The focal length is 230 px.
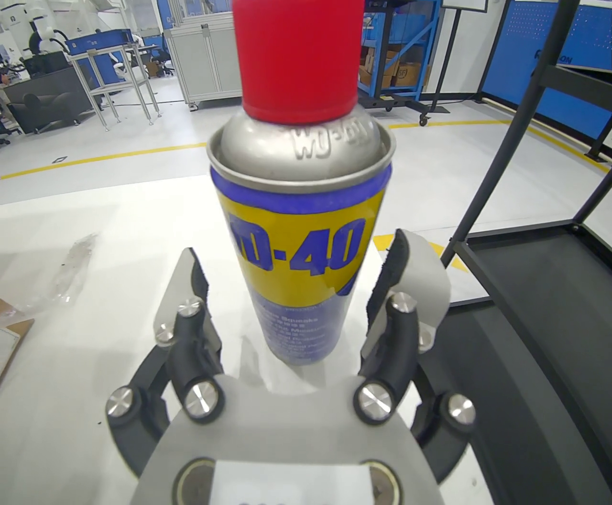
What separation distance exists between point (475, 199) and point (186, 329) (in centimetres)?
56.5

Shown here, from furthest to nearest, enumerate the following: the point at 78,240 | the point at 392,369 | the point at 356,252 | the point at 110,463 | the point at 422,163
1. the point at 422,163
2. the point at 78,240
3. the point at 110,463
4. the point at 356,252
5. the point at 392,369

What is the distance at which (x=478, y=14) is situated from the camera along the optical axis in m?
2.096

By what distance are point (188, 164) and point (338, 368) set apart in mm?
2106

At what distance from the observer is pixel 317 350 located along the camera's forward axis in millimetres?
149

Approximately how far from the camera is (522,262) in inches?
19.29

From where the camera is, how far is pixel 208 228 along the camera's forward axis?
28.3 cm

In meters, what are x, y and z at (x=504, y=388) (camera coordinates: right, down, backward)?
(0.585, 0.400, -0.581)

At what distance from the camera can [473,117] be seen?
2285 mm

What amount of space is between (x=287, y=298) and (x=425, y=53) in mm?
3418

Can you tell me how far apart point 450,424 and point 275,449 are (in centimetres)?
5.0

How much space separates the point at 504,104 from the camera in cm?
244.7

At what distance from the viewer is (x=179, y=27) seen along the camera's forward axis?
2514 millimetres

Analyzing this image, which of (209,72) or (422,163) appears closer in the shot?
(422,163)

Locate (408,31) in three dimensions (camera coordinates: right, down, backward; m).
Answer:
(1.221, -2.325, -2.270)

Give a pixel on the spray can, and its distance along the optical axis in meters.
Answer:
[299, 191], 0.063 meters

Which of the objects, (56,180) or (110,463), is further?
(56,180)

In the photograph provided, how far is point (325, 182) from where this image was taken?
0.062m
